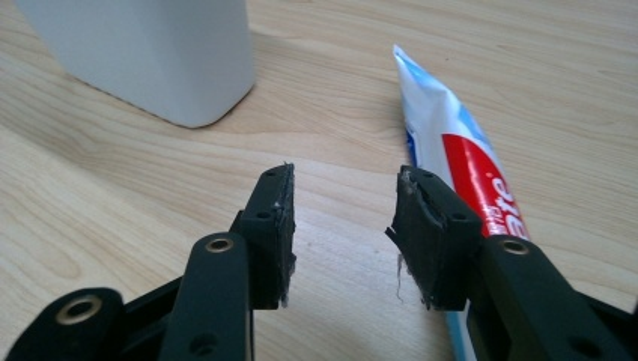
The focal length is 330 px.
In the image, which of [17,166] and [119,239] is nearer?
[119,239]

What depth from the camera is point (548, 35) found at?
0.283 metres

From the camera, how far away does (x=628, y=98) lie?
233 mm

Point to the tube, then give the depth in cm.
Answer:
(465,158), 14.8 cm

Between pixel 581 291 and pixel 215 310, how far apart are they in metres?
0.173

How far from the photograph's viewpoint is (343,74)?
0.245 m

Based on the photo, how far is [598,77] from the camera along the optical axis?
0.812ft

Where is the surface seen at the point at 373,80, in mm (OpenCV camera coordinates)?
(41, -74, 242)

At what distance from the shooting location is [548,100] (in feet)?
0.757

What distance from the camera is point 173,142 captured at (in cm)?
20.3

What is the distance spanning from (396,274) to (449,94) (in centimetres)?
9.6

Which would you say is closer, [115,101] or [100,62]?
[100,62]

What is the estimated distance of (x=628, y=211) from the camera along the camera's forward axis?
17.7 centimetres

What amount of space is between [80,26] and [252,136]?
0.353 ft

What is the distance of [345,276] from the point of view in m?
0.154

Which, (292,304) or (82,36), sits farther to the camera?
(82,36)

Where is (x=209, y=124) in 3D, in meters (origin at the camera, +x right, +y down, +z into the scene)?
(-0.069, -0.036, 0.208)

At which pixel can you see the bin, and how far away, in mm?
(158, 51), 162 mm

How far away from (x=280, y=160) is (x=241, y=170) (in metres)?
0.024
